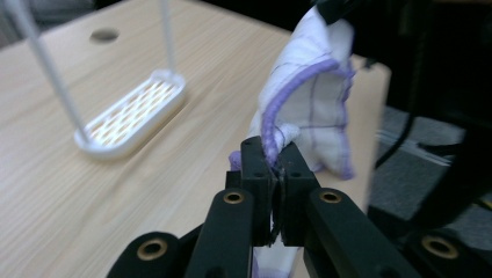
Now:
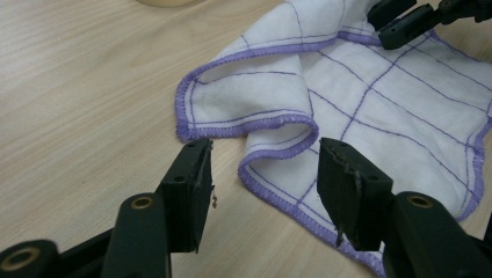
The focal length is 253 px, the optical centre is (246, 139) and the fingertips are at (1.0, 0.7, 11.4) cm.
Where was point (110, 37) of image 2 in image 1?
[81, 204]
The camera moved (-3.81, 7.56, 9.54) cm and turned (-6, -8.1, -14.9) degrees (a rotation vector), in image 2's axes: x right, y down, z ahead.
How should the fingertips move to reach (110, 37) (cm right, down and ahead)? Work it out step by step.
Same point in image 1: (81, 204)
Lens distortion: small
With the camera's turn undone = (81, 204) rotated by (6, 8.1, 14.9) degrees = (123, 137)
Shift in y = 137 - 37 = 100 px
Pixels from centre = 137 - 139 = -2 px
Depth = (focal length * move down - pixels from centre * move ahead) / shift = (253 * 7.56 - (-2) * 9.54) / 100 = (1912.68 - (-19.08)) / 100 = 1931.76 / 100 = 19.3 cm
Right of the camera = (x - centre x) * depth / focal length = (110 - 246) * 19.3 / 253 = -10.4 cm
Down from the camera = (y - centre y) * depth / focal length = (37 - 139) * 19.3 / 253 = -7.8 cm
From the fingertips = (right, down, depth) - fingertips = (-10.4, -7.8, 19.3) - (1.0, 0.7, 11.4) = (-11.4, -8.5, 7.9) cm
If I closed now, would that point be between the fingertips? no
